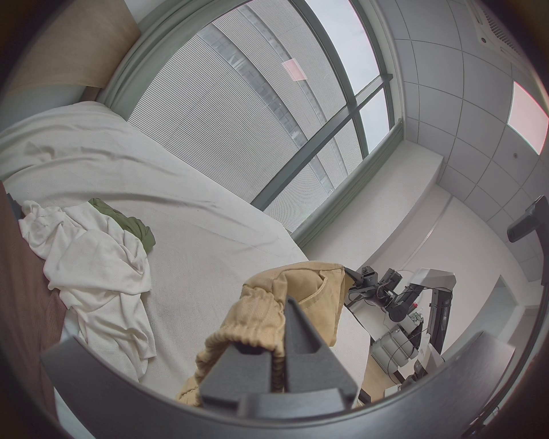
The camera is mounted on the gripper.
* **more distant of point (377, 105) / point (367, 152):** point (367, 152)
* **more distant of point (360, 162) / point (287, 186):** point (360, 162)
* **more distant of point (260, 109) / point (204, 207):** point (260, 109)
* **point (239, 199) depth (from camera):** 1.2 meters
